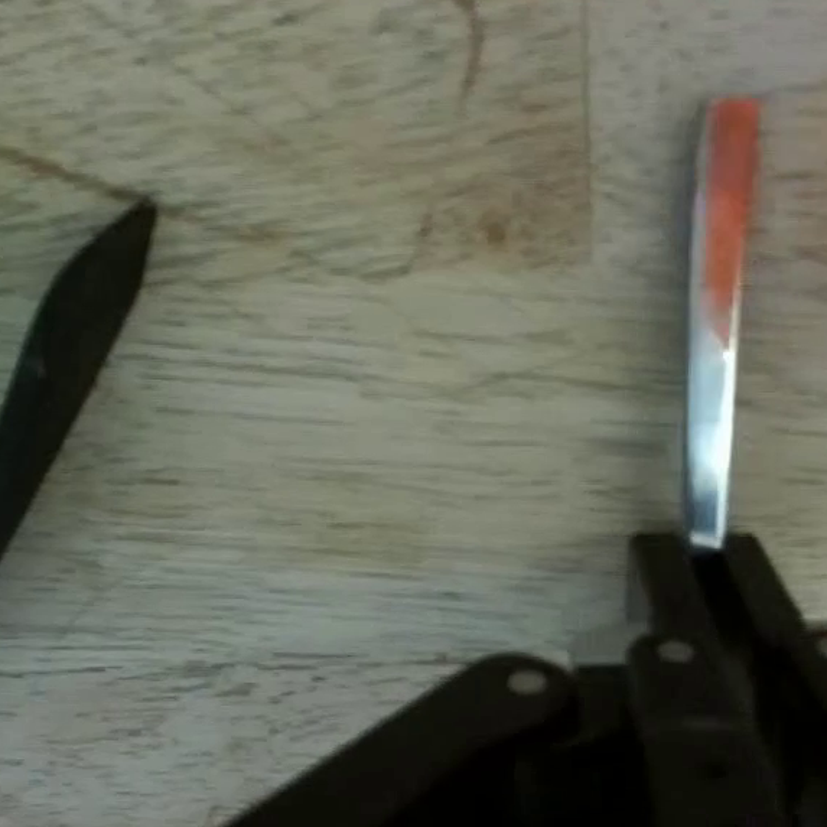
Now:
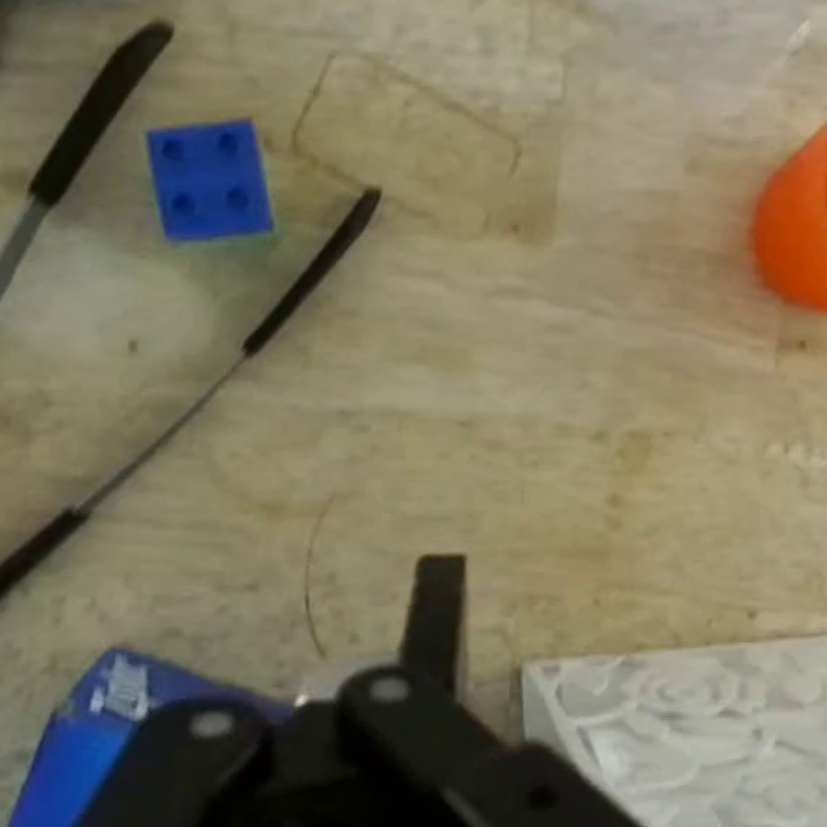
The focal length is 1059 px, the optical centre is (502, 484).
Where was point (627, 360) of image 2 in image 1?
[793, 493]
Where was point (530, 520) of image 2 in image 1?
hidden
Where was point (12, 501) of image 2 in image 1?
out of view
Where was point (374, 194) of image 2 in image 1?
[141, 208]
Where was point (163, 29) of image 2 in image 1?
out of view
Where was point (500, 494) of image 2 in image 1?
hidden
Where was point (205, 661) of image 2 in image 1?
out of view
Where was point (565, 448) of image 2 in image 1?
hidden
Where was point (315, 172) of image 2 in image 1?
out of view
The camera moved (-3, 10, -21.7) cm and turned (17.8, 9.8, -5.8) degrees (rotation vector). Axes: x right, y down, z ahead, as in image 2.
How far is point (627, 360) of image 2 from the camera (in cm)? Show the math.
Same point in image 1: (793, 493)
Lens distortion: small
Corrected for the turn = (793, 493) rotated by (-17.8, -9.8, 5.8) degrees = (595, 850)
Parallax in y = 850 − 360 = 490 px
Pixels from centre = 850 − 484 = 366 px
Depth = (focal length × move down − pixels from centre × move ahead) ÷ parallax = (1059 × 10 − 366 × (-21.7)) ÷ 490 = (10590 − (-7942.2)) ÷ 490 = 18532.2 ÷ 490 = 37.8 cm
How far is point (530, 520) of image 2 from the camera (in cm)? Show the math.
Same point in image 1: hidden, so can't triangulate
Estimated depth ≈ 37.8 cm
